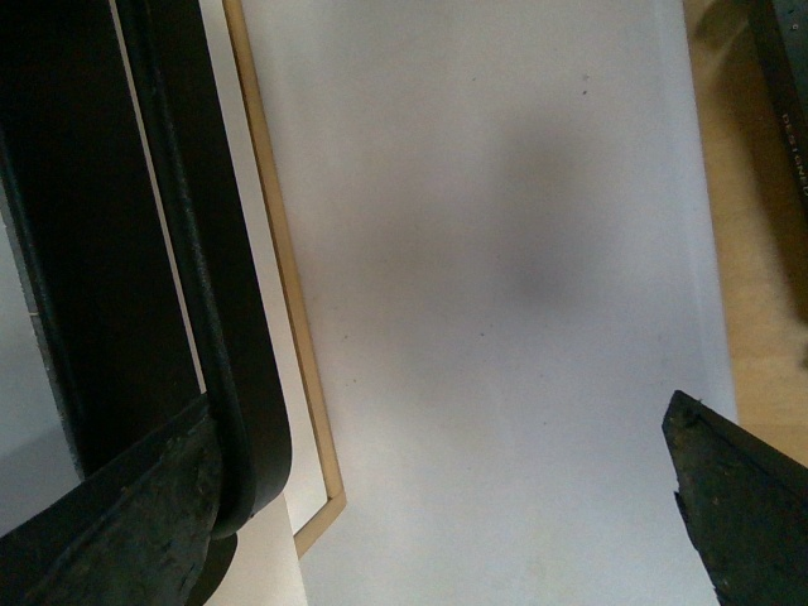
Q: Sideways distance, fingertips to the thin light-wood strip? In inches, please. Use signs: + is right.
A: -3.1
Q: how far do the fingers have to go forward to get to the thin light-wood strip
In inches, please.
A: 7.6
